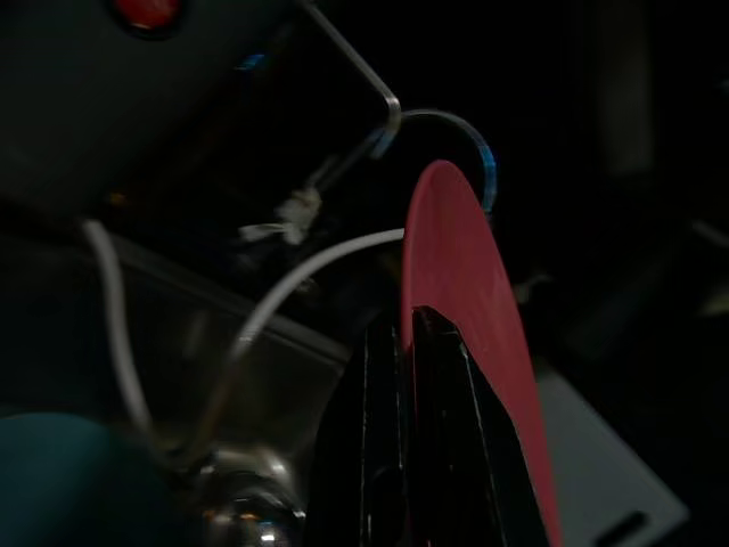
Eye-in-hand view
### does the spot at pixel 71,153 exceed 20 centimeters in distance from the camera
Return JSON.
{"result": true}

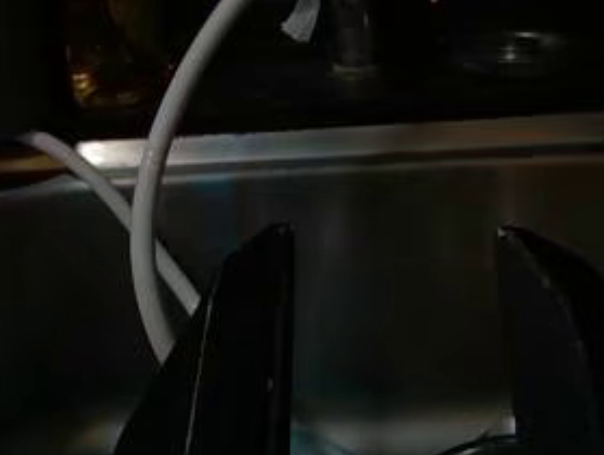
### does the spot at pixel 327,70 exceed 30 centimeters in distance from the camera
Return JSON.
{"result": true}

